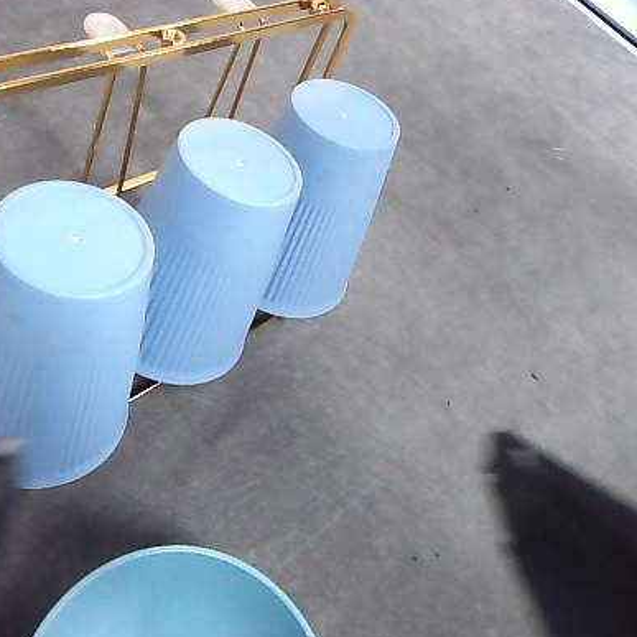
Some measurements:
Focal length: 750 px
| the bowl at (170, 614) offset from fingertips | Left 3.7 centimetres, down 17.3 centimetres, forward 14.2 centimetres. |
